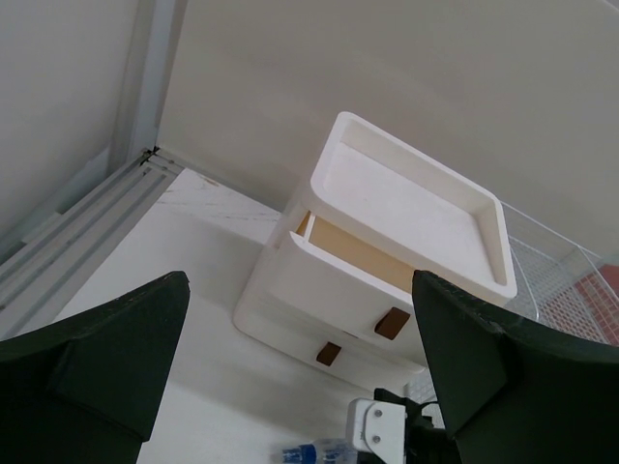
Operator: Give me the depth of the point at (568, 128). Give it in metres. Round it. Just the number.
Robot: 0.62
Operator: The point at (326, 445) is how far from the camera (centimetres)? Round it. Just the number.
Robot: 46
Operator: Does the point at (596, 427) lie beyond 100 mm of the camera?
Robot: No
